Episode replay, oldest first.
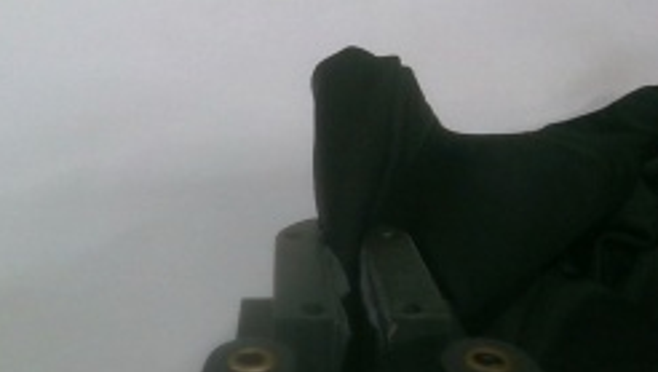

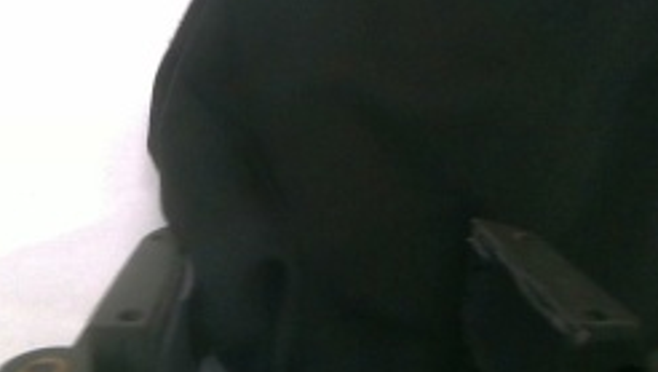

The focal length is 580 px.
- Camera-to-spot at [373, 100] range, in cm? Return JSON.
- {"result_cm": 10.4}
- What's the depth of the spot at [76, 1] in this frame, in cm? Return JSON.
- {"result_cm": 12.3}
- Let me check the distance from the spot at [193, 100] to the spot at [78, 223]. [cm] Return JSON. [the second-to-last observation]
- {"result_cm": 7.2}
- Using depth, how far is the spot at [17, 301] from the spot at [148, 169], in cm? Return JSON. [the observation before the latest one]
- {"result_cm": 6.3}
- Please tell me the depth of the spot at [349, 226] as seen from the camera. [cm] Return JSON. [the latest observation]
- {"result_cm": 9.6}
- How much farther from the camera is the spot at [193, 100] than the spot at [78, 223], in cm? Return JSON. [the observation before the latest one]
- {"result_cm": 5.0}
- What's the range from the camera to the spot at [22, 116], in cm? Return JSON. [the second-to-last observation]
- {"result_cm": 19.5}
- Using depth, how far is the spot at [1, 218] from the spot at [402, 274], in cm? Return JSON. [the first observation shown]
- {"result_cm": 13.6}
